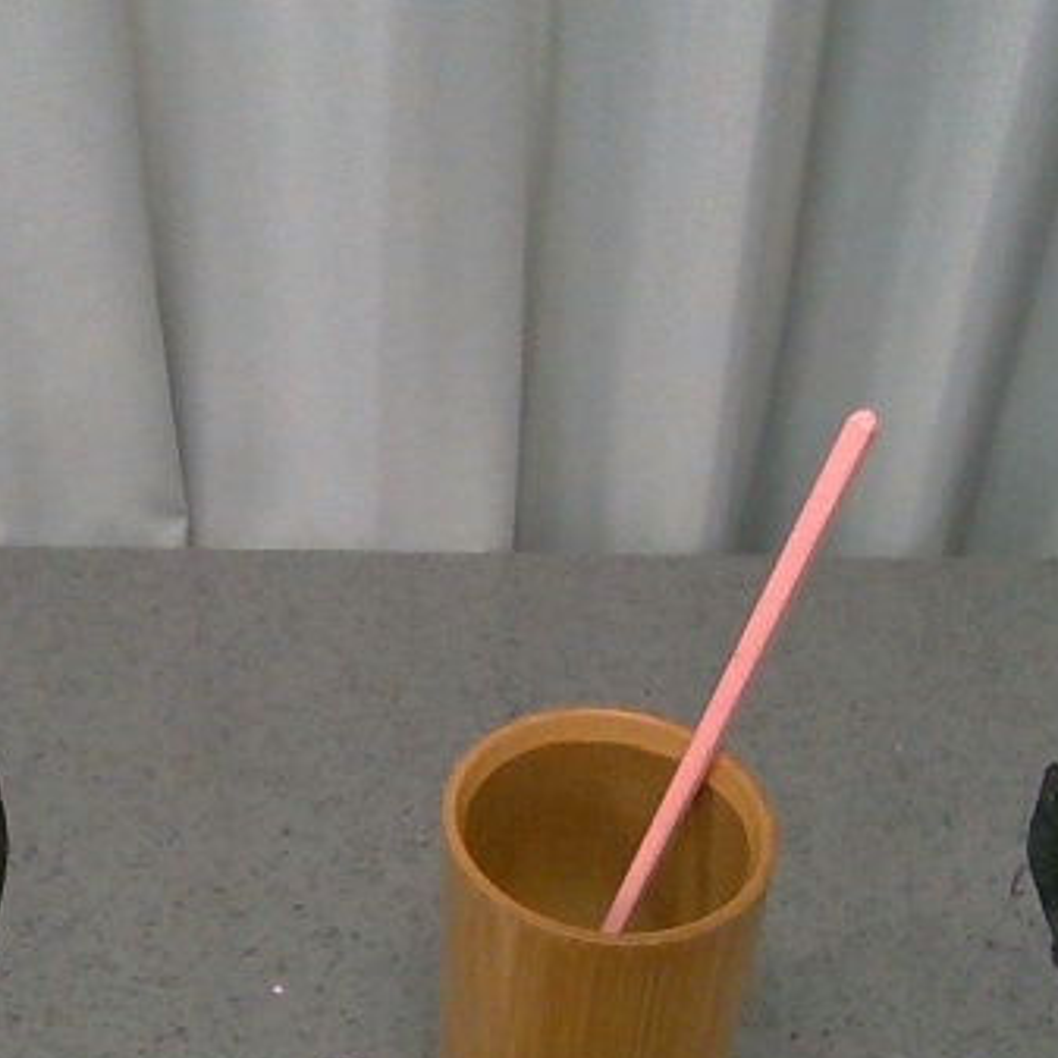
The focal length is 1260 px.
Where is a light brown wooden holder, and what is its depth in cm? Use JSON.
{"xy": [607, 1015], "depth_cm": 29.1}
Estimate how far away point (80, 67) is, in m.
0.533
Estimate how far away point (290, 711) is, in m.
0.546
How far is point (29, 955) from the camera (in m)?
0.434
